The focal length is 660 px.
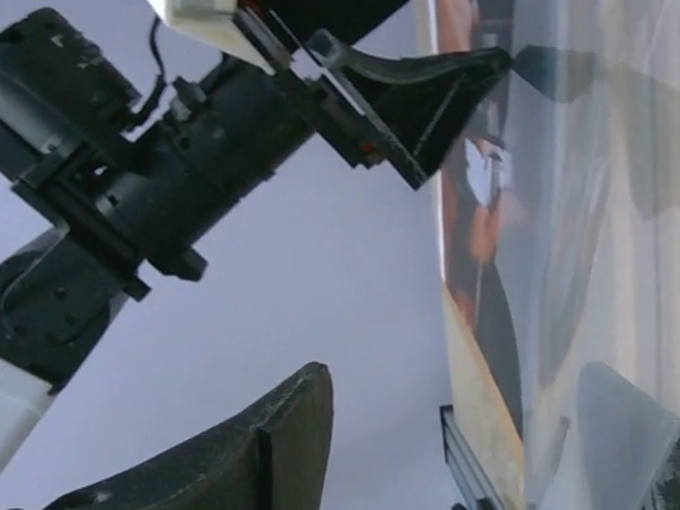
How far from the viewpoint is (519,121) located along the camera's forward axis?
0.361 m

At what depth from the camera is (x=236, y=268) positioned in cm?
72.0

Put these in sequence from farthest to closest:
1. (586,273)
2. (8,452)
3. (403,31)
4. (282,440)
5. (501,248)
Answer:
(403,31) → (501,248) → (8,452) → (586,273) → (282,440)

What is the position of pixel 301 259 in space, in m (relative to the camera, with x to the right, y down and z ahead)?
(-0.037, 0.006, 0.719)

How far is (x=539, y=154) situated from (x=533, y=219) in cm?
4.0

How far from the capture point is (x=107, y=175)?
0.349 m

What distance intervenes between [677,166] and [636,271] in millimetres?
48

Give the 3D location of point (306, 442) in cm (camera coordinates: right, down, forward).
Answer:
(-0.6, 3.4, 12.1)

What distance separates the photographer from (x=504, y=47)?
375 mm

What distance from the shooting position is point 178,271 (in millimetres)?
366

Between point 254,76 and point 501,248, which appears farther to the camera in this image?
point 501,248

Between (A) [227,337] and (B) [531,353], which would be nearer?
(B) [531,353]

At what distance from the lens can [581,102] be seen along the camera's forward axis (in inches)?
10.52

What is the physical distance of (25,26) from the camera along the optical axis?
330mm

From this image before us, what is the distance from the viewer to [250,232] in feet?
2.350

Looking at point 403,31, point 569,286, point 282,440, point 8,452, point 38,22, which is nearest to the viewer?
point 282,440

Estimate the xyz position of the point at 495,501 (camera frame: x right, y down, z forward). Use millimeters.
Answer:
(130, 208, 531)

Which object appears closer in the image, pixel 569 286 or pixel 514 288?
pixel 569 286

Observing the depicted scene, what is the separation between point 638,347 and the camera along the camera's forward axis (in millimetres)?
231

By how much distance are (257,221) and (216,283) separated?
0.078 m

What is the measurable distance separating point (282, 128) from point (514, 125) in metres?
0.128

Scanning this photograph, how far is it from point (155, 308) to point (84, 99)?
1.355ft

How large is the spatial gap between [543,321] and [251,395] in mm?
452
